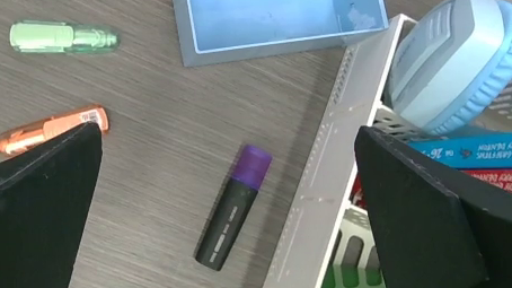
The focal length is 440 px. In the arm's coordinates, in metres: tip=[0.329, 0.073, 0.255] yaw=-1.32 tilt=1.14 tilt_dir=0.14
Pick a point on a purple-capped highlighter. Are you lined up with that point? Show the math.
Purple-capped highlighter: pixel (240, 190)
Where the gripper would land if lowered straight down: (162, 169)
Offset right in the picture ≈ 0.065 m
Offset up in the picture ≈ -0.017 m
Picture right, in the arm's axes = (cos(yaw), sin(yaw)) = (cos(-1.32), sin(-1.32)) = (0.248, -0.969)
Picture up, in the arm's axes = (-sin(yaw), cos(yaw)) = (0.969, 0.248)
Move = offset right * picture right + offset up * picture up = 0.065 * (0.248, -0.969) + (-0.017) * (0.969, 0.248) = (0.000, -0.067) m
Goal = tip + move = (0.329, 0.073) + (0.000, -0.067) = (0.329, 0.006) m
Length of the move = sqrt(0.000^2 + (-0.067)^2) = 0.067 m
Lined up (within 0.02 m)? 0.067 >= 0.02, so no
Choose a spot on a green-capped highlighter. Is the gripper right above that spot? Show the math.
Green-capped highlighter: pixel (31, 35)
Where the gripper would land if lowered straight down: (162, 169)
Offset right in the picture ≈ -0.113 m
Offset up in the picture ≈ 0.103 m
Picture right, in the arm's axes = (cos(yaw), sin(yaw)) = (cos(-1.32), sin(-1.32)) = (0.248, -0.969)
Picture up, in the arm's axes = (-sin(yaw), cos(yaw)) = (0.969, 0.248)
Move = offset right * picture right + offset up * picture up = -0.113 * (0.248, -0.969) + 0.103 * (0.969, 0.248) = (0.072, 0.135) m
Goal = tip + move = (0.329, 0.073) + (0.072, 0.135) = (0.401, 0.208) m
Length of the move = sqrt(0.072^2 + 0.135^2) = 0.153 m
Lined up (within 0.02 m)? 0.153 >= 0.02, so no
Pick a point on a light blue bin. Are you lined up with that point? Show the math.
Light blue bin: pixel (250, 7)
Where the gripper would land if lowered straight down: (162, 169)
Offset right in the picture ≈ 0.078 m
Offset up in the picture ≈ 0.155 m
Picture right, in the arm's axes = (cos(yaw), sin(yaw)) = (cos(-1.32), sin(-1.32)) = (0.248, -0.969)
Picture up, in the arm's axes = (-sin(yaw), cos(yaw)) = (0.969, 0.248)
Move = offset right * picture right + offset up * picture up = 0.078 * (0.248, -0.969) + 0.155 * (0.969, 0.248) = (0.170, -0.037) m
Goal = tip + move = (0.329, 0.073) + (0.170, -0.037) = (0.499, 0.036) m
Length of the move = sqrt(0.170^2 + (-0.037)^2) = 0.174 m
Lined up (within 0.02 m)? 0.174 >= 0.02, so no
